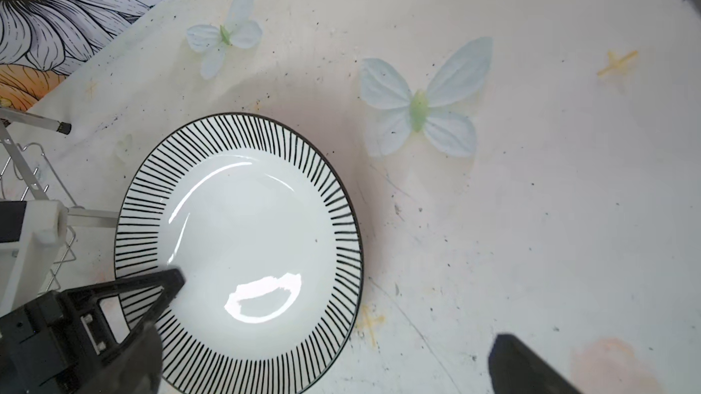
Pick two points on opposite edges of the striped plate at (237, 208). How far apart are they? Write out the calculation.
True size ≈ 22.4 cm
Edges: (180, 128), (305, 389)
Size in pixels = √((305 − 180)² + (389 − 128)²) = 289 px
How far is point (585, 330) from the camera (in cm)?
20.0
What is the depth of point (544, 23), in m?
0.246
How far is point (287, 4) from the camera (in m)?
0.368
